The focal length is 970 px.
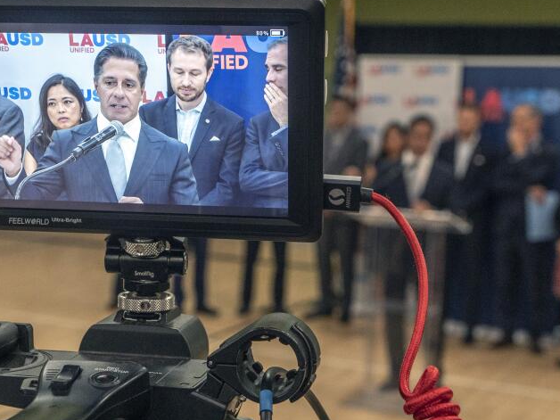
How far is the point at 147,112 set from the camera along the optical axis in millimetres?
931

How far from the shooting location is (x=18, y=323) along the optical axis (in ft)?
3.03

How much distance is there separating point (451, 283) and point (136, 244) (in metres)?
5.61

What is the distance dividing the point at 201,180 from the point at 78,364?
0.21 metres

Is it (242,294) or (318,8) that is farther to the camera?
(242,294)

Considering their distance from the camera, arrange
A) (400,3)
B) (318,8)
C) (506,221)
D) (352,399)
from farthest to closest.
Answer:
(400,3)
(506,221)
(352,399)
(318,8)

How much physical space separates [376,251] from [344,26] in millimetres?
2700

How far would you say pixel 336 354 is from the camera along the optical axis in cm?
556

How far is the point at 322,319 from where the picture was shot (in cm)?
641

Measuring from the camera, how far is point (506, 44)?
9177mm

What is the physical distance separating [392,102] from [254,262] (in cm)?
155

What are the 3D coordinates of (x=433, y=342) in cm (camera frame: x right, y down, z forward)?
(78, 68, 497)

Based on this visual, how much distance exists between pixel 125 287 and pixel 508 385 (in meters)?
4.50

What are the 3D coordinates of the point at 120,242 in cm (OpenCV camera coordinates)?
(-16, 3, 98)

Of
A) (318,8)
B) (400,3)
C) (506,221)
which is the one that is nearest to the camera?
(318,8)

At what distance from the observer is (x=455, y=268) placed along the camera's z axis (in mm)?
6403

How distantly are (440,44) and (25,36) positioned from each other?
852 cm

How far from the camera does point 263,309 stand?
20.7ft

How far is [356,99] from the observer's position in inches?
270

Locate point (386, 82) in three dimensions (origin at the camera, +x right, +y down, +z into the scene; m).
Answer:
(0.73, -0.87, 6.71)

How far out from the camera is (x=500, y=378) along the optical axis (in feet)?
17.5

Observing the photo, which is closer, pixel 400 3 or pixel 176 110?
pixel 176 110

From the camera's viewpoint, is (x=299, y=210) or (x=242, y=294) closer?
(x=299, y=210)
